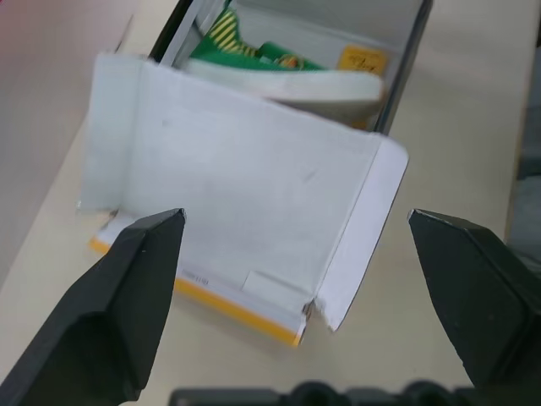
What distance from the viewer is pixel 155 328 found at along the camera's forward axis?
0.257ft

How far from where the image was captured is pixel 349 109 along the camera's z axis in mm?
226

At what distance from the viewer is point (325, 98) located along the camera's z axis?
218 mm

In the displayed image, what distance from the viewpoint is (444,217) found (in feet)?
0.291

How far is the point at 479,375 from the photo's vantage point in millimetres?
70

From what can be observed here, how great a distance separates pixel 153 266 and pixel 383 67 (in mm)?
262

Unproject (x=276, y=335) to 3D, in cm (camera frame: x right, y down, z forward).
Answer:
(0.5, 8.8, 22.3)

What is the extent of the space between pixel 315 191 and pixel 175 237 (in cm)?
13.9

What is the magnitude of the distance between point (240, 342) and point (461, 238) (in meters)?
0.187

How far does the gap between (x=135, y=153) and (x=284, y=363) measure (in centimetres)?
18.8

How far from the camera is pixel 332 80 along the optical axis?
8.63 inches

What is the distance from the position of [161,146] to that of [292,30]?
0.157 meters

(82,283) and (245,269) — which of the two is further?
(245,269)

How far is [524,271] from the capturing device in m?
0.065

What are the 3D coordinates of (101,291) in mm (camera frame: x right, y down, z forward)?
(-32, 16, 63)

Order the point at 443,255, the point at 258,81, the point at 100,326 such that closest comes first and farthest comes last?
the point at 100,326, the point at 443,255, the point at 258,81

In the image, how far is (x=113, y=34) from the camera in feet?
1.009

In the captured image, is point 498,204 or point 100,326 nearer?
point 100,326

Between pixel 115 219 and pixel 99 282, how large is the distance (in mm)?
213

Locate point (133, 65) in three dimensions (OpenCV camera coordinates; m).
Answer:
(-0.092, -0.094, 0.223)

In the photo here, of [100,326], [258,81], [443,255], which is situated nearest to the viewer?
[100,326]

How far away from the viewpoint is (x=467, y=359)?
74 millimetres

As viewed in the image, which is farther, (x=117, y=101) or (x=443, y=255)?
(x=117, y=101)
